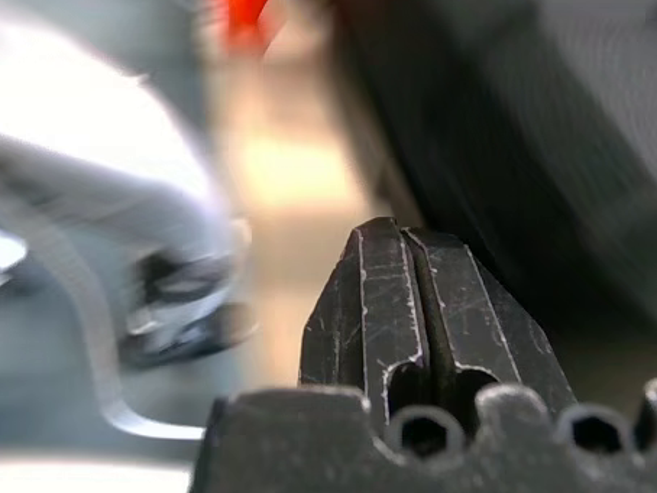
- Could you figure out which of the point at (x=391, y=41) and the point at (x=549, y=51) is farther away? Reply in plain English.
- Checking the point at (x=391, y=41) against the point at (x=549, y=51), the farther from the camera turns out to be the point at (x=391, y=41).
- Could you figure out which of the point at (x=336, y=473) and the point at (x=549, y=140) is farther away? Reply in plain English.
- Checking the point at (x=336, y=473) against the point at (x=549, y=140), the farther from the camera turns out to be the point at (x=549, y=140).
- Could you figure out which of the point at (x=336, y=365) and the point at (x=94, y=120) is farther away? Reply in plain English.
- Checking the point at (x=336, y=365) against the point at (x=94, y=120), the farther from the camera turns out to be the point at (x=94, y=120).
- Let me check the distance from the point at (x=336, y=473) to the point at (x=549, y=51). Reply in plain English.
- A string stretched from the point at (x=336, y=473) to the point at (x=549, y=51) would measure 6.9 centimeters.
- Depth estimate for the point at (x=356, y=386), please. Reply in plain English.
- The range from the camera to the point at (x=356, y=386) is 6.1 centimeters.
- Calculate the distance from the point at (x=391, y=41) to the point at (x=94, y=120). Reply in plain English.
- The straight-line distance between the point at (x=391, y=41) and the point at (x=94, y=120) is 27.4 centimeters.
